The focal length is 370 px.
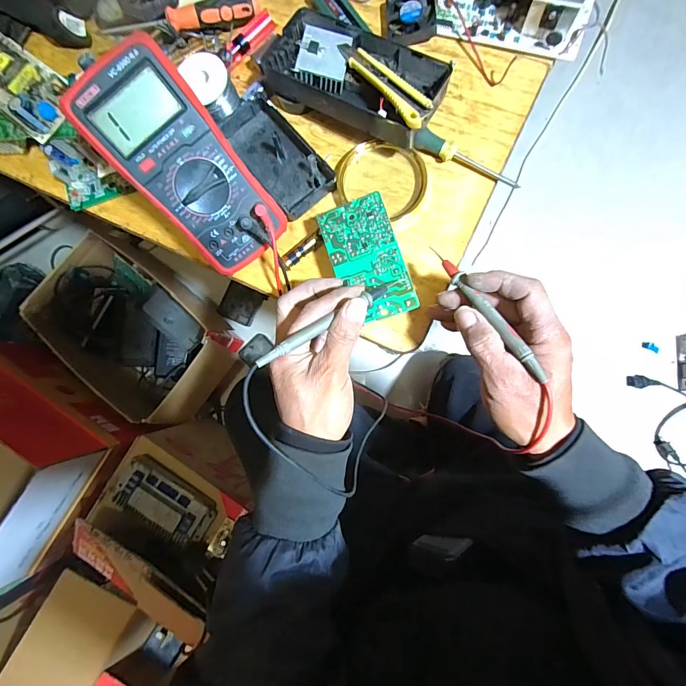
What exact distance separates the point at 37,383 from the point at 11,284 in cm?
37.5

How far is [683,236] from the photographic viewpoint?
842 mm

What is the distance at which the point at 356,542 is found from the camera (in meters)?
0.436

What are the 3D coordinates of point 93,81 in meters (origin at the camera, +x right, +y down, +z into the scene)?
(-0.187, -0.196, 0.279)

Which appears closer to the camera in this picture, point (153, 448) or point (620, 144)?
point (153, 448)

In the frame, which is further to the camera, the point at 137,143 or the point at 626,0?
the point at 626,0

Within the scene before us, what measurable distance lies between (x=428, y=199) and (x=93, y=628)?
97.3 centimetres

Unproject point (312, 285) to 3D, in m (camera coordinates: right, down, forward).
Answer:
(-0.028, -0.052, 0.335)

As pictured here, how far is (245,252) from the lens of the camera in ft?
1.193

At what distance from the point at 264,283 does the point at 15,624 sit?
3.073 feet

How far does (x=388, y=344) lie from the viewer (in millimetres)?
372

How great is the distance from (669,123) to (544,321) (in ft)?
3.254

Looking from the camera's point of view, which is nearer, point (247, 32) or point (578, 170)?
point (247, 32)

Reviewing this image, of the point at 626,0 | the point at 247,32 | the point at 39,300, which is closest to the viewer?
the point at 247,32

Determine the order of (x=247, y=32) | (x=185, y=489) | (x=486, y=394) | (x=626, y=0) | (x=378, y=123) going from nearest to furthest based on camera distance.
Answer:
(x=486, y=394), (x=378, y=123), (x=247, y=32), (x=185, y=489), (x=626, y=0)

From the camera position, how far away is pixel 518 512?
0.420 m

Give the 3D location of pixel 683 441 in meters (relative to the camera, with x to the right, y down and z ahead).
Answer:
(0.734, 0.212, 0.799)

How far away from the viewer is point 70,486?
63.0 cm

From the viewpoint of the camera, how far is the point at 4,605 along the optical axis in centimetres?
75.2

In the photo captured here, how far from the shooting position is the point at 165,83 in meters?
0.293

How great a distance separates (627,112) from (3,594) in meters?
1.726

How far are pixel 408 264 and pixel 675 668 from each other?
333mm

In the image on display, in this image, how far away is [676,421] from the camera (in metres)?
0.809
